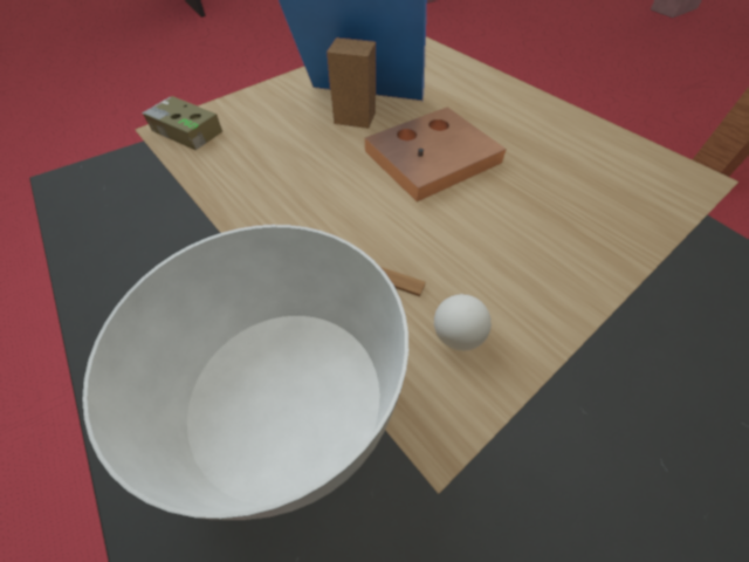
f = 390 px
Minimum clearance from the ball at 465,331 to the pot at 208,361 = 0.043 meters
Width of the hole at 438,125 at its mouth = 0.023 meters
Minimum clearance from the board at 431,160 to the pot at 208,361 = 0.151 meters
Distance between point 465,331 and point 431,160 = 0.203 meters
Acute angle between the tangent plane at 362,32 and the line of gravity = 27°
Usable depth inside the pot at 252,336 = 0.084 meters
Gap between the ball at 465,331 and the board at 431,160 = 0.129 meters
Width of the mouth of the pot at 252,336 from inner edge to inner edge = 0.150 meters
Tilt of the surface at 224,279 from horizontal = 83°
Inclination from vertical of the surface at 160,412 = 11°
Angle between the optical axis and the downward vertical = 36°
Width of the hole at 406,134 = 0.022 meters
